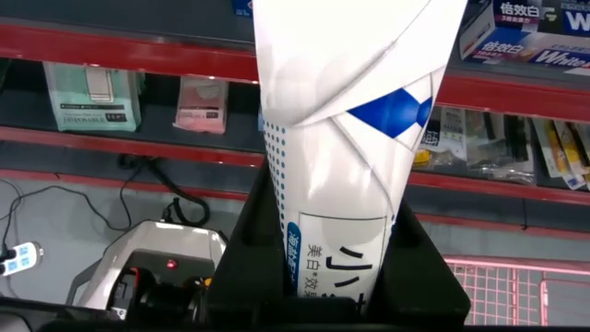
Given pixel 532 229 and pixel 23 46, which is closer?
pixel 23 46

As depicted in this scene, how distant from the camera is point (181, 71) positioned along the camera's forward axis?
0.327 meters

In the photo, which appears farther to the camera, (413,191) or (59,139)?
(413,191)

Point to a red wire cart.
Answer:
[516, 295]

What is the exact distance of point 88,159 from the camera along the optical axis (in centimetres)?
113.8

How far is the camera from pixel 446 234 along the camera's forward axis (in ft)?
4.015

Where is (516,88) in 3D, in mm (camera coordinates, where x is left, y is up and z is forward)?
(-247, 87, 328)

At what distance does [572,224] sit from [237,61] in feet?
4.763

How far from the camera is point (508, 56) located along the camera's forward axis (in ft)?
1.016

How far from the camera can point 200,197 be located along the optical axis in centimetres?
118.8

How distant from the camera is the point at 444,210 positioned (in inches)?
45.54

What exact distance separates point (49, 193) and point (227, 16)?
1.303m

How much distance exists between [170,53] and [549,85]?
0.411 metres

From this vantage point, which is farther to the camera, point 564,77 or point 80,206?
point 80,206

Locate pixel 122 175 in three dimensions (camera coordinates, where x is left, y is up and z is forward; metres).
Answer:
(0.641, -0.030, 1.125)

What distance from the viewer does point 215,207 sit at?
47.08 inches

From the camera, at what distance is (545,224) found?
1.152 metres

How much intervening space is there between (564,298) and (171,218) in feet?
5.088
